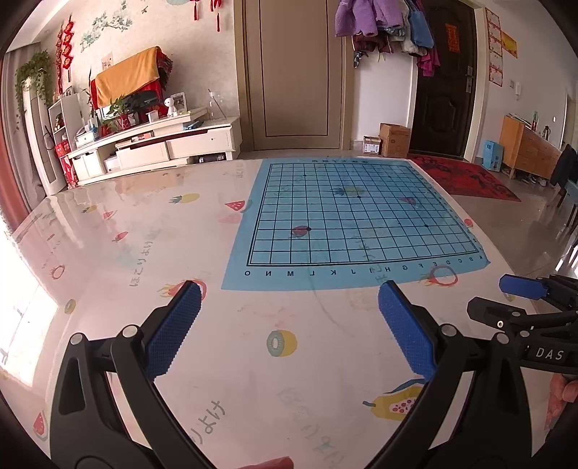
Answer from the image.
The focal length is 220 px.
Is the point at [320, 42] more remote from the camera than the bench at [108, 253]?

Yes

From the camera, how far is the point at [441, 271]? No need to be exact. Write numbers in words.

Twenty-one centimetres

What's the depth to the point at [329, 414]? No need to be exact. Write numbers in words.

Twelve centimetres

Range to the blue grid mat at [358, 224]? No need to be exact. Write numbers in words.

Twenty-nine centimetres

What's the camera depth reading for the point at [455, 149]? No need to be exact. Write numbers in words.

One hundred eighty-five centimetres

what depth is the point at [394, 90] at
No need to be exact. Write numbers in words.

One hundred fifty centimetres

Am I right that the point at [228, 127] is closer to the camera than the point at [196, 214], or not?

No

